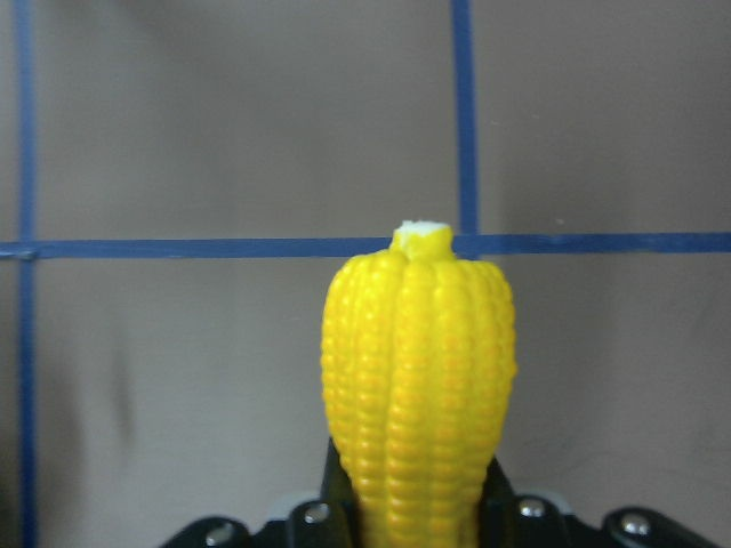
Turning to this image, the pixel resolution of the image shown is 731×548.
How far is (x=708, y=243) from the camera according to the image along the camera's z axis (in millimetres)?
253

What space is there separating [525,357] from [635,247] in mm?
75

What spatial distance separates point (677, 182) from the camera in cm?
25.6

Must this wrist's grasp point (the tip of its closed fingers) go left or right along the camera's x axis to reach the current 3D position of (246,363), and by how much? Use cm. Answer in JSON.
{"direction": "left", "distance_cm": 7.6}

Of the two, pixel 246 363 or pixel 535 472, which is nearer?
pixel 535 472

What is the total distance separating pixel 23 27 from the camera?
0.966ft

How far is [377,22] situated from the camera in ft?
0.90

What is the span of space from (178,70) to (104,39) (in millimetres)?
47

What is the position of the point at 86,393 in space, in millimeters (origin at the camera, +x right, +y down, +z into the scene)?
(-152, 64, 287)

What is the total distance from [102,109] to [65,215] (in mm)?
62

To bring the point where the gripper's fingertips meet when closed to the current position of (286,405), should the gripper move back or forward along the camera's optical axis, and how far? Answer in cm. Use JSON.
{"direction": "forward", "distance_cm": 11.5}

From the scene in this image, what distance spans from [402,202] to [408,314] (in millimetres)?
163

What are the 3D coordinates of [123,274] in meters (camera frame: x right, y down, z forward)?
(-0.131, -0.001, 0.286)

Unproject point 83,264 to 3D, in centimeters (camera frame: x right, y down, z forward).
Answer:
(-15.4, -0.6, 28.9)

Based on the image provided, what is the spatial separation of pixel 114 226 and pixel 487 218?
0.650 ft

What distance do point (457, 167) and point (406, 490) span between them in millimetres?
187

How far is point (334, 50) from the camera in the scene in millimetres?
276

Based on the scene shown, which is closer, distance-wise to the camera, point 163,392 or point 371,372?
point 371,372

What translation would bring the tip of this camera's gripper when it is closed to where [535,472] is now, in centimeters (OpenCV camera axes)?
(6.9, 3.7, 9.6)

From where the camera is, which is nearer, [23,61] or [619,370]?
[619,370]

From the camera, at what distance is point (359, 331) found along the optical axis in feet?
0.39

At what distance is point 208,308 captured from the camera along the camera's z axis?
0.921ft

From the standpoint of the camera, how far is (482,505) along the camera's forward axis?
12.4 cm

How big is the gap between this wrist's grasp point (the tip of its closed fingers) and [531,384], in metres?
0.12

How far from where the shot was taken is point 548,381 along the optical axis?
256mm

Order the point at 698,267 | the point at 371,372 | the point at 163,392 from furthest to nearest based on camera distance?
the point at 163,392 → the point at 698,267 → the point at 371,372

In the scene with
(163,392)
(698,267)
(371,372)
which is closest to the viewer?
(371,372)
